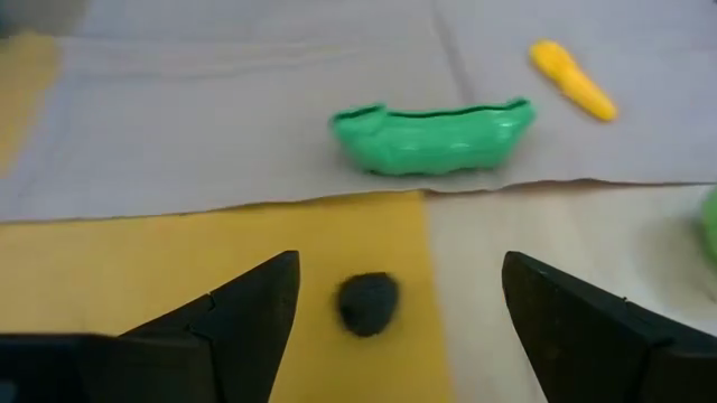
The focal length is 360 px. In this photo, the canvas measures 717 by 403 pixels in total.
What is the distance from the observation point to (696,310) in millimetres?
154

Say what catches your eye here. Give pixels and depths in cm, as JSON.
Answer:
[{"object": "green pea pod", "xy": [431, 137], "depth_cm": 16.1}, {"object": "small dark ball", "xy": [368, 302], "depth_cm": 13.2}]

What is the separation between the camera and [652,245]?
0.552 ft

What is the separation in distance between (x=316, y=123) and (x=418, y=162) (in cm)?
6.2

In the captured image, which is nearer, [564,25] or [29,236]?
[29,236]

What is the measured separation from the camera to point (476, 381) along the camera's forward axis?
5.29 inches

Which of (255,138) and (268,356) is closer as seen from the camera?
(268,356)

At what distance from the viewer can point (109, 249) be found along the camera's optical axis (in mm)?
151

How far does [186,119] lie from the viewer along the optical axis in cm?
18.9

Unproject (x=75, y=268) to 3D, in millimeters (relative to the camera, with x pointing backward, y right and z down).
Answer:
(-146, -117, 26)

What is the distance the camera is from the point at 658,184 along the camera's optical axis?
0.19 meters

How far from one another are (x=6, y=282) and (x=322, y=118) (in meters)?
0.15

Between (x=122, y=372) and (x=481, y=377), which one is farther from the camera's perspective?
(x=481, y=377)

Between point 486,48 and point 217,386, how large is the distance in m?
0.24

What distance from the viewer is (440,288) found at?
152 millimetres

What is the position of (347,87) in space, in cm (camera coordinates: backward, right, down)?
(-20.8, -0.8, -6.7)

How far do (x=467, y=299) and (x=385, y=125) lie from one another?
0.08m

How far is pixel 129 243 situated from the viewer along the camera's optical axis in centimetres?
15.3
